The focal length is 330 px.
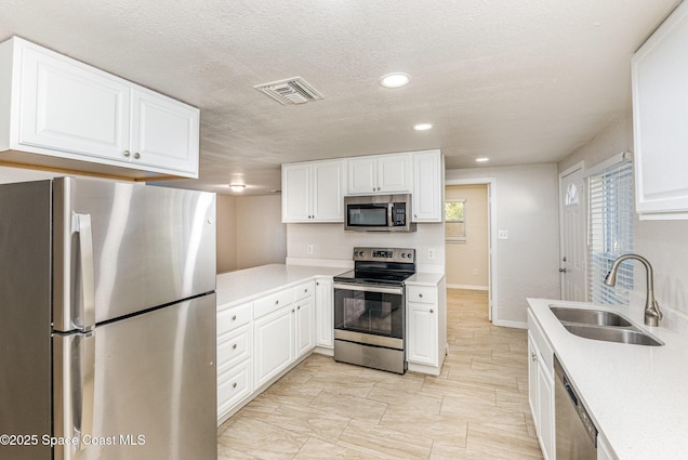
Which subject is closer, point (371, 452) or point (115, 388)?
point (115, 388)

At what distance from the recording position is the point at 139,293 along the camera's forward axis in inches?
55.0

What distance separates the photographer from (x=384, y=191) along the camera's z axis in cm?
354

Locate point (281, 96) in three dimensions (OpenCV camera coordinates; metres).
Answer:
(-0.37, -0.79, 1.94)

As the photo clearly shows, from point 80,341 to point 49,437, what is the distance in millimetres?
366

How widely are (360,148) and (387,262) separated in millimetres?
1322

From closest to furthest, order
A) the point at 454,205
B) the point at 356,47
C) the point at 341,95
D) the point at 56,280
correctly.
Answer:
the point at 56,280
the point at 356,47
the point at 341,95
the point at 454,205

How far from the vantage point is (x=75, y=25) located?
4.09 ft

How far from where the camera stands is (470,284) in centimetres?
699

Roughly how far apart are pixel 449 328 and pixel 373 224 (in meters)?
2.09

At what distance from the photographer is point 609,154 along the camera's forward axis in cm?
262

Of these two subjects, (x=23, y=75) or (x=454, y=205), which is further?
(x=454, y=205)

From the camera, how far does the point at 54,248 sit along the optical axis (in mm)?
1170

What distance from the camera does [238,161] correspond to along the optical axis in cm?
390

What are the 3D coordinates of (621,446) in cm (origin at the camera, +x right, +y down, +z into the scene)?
(75, 58, 88)

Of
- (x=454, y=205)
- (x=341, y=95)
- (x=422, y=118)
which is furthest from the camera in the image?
(x=454, y=205)

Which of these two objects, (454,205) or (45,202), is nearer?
(45,202)

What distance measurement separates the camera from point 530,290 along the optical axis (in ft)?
14.2

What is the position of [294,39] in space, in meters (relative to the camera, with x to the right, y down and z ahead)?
(-0.20, -0.79, 1.35)

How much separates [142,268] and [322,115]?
1487mm

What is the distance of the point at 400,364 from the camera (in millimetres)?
3125

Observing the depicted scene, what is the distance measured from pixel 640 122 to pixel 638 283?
1286 millimetres

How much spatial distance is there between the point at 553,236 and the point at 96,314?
184 inches
